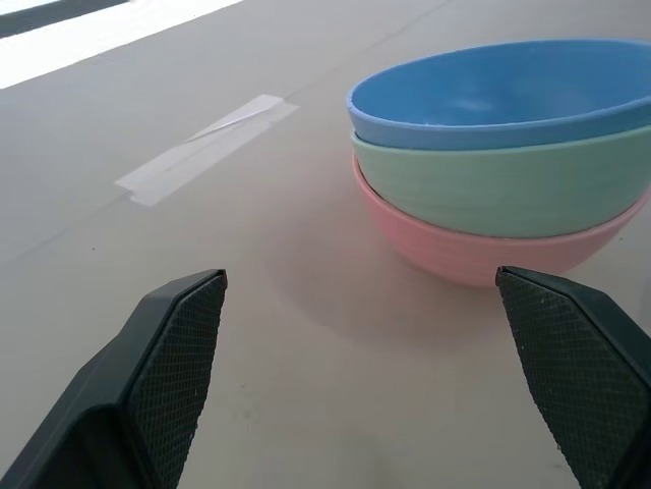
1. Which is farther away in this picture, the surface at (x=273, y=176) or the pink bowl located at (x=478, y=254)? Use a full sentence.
Between the surface at (x=273, y=176) and the pink bowl located at (x=478, y=254), the greater distance from the camera belongs to the surface at (x=273, y=176).
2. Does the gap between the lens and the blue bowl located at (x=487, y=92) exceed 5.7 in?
yes
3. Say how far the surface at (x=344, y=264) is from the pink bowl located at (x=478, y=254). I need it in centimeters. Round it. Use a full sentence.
A straight line from the surface at (x=344, y=264) to the pink bowl located at (x=478, y=254) would be 8 cm long.
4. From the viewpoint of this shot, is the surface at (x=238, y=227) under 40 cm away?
yes
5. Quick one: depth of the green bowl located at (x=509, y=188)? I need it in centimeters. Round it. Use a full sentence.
The camera sees the green bowl located at (x=509, y=188) at a depth of 14 cm.
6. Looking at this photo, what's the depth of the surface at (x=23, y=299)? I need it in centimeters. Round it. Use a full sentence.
From the viewpoint of this photo, the surface at (x=23, y=299) is 24 cm away.
